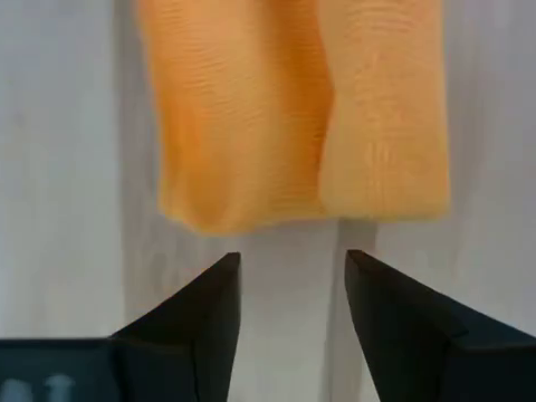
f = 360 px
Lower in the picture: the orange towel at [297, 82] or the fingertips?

The fingertips

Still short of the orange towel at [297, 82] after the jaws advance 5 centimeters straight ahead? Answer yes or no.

No

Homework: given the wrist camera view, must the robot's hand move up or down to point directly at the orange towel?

Up

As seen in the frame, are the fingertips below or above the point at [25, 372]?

Above

